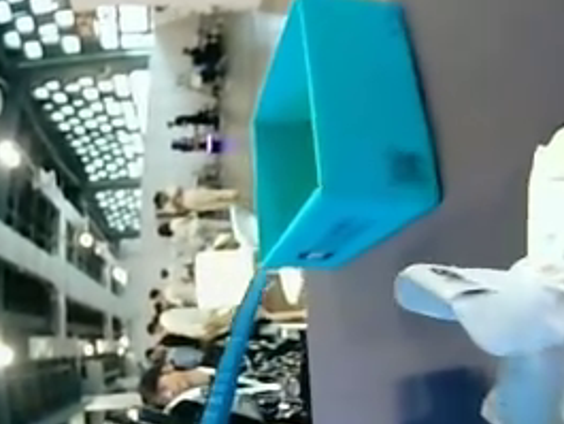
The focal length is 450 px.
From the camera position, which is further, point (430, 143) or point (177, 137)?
point (177, 137)

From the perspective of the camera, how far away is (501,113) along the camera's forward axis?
381mm

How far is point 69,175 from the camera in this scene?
7430 millimetres

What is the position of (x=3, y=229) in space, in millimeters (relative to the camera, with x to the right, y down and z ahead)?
(-4366, -7, 6122)

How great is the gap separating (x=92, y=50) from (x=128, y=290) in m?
4.038

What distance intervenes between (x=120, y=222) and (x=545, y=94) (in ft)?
24.937

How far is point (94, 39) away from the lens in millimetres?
6394

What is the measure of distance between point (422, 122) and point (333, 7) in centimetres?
19.2

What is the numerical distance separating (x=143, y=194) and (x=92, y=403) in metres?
3.551

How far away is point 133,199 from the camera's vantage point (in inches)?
287.02

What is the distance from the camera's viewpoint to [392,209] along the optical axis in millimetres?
493

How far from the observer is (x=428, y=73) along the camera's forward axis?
20.03 inches

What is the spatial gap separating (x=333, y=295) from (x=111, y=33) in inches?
271.07

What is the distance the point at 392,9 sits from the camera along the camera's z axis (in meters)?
0.569

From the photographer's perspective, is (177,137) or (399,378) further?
(177,137)

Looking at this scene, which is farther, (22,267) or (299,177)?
(22,267)

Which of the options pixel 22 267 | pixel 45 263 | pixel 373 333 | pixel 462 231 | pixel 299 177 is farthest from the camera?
pixel 45 263

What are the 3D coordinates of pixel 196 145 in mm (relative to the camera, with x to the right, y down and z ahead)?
(-1306, -1065, 6885)

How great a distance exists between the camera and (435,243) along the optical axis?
1.599ft

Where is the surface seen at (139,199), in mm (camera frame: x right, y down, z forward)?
(-2300, -285, 7081)

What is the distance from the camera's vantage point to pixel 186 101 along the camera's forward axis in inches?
270.51

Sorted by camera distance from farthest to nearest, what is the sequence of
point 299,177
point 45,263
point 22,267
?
point 45,263 > point 22,267 > point 299,177

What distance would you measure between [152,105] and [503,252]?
23.191 ft
